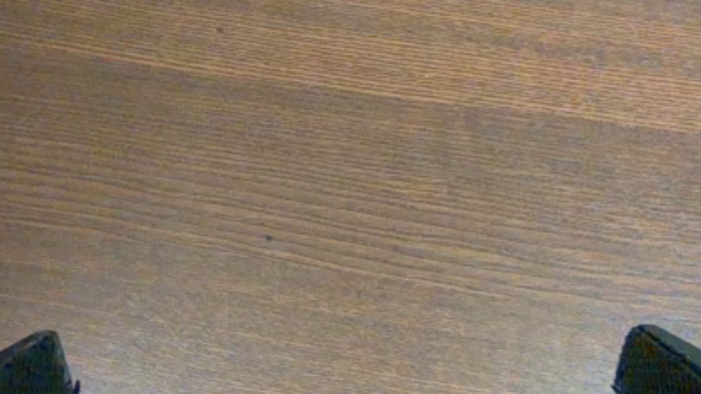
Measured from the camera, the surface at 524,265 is 0.331 metres away.
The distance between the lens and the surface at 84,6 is 0.356 metres.
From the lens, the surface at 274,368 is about 0.341 metres away.
